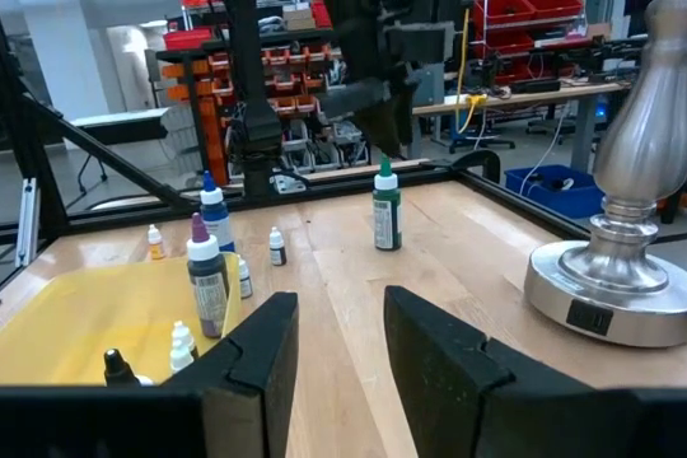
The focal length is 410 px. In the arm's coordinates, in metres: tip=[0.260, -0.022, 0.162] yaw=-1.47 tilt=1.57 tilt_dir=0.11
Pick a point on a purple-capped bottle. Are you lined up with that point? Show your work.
Purple-capped bottle: at (205, 258)
Going straight down, the gripper lands: below the image
Offset right in the image ≈ -0.104 m
Offset up in the image ≈ 0.222 m
Image right, in the arm's axes = (cos(yaw), sin(yaw)) = (cos(-1.47), sin(-1.47)) = (0.101, -0.995)
Image up, in the arm's axes = (-sin(yaw), cos(yaw)) = (0.995, 0.101)
Move = offset right × image right + offset up × image up = -0.104 × (0.101, -0.995) + 0.222 × (0.995, 0.101) = (0.210, 0.126) m
Goal = tip + move = (0.260, -0.022) + (0.210, 0.126) = (0.470, 0.104) m
Length of the move = √(0.210² + 0.126²) = 0.245 m
Lined up (within 0.02 m)? 0.245 ≥ 0.02, so no
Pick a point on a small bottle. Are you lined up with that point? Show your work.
Small bottle: at (386, 182)
Going straight down, the gripper lands: below the image
Offset right in the image ≈ 0.081 m
Offset up in the image ≈ 0.395 m
Image right, in the arm's axes = (cos(yaw), sin(yaw)) = (cos(-1.47), sin(-1.47)) = (0.101, -0.995)
Image up, in the arm's axes = (-sin(yaw), cos(yaw)) = (0.995, 0.101)
Move = offset right × image right + offset up × image up = 0.081 × (0.101, -0.995) + 0.395 × (0.995, 0.101) = (0.401, -0.041) m
Goal = tip + move = (0.260, -0.022) + (0.401, -0.041) = (0.661, -0.063) m
Length of the move = √(0.401² + (-0.041)²) = 0.403 m
Lined up (within 0.02 m)? 0.403 ≥ 0.02, so no
